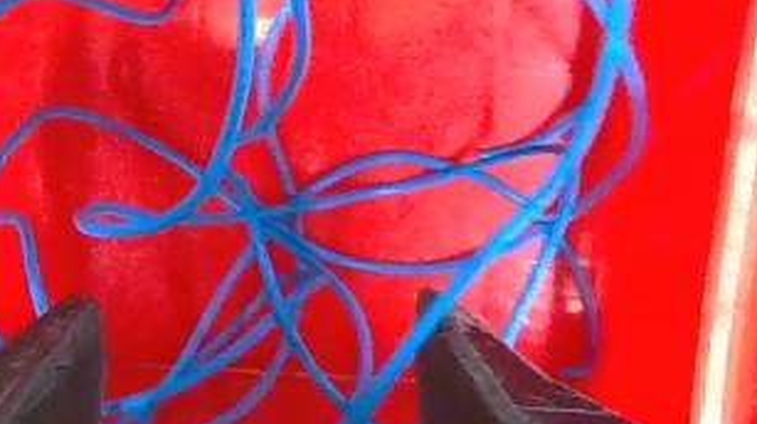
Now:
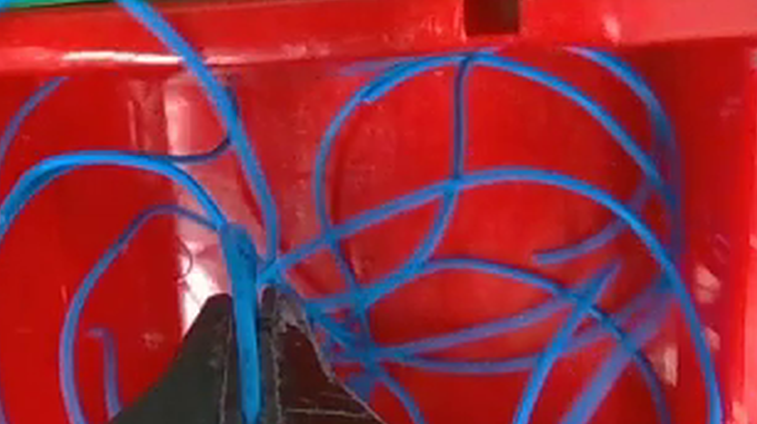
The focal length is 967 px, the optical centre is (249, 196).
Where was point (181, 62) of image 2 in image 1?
out of view
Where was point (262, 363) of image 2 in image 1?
on the gripper
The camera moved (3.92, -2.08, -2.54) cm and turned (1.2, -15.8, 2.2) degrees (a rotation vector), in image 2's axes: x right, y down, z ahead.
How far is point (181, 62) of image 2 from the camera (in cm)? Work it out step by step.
In image 1: out of view, so can't triangulate
Depth ≈ 14.2 cm
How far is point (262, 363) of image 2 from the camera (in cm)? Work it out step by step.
In image 1: it moves with the camera, so can't triangulate
Depth ≈ 11.2 cm
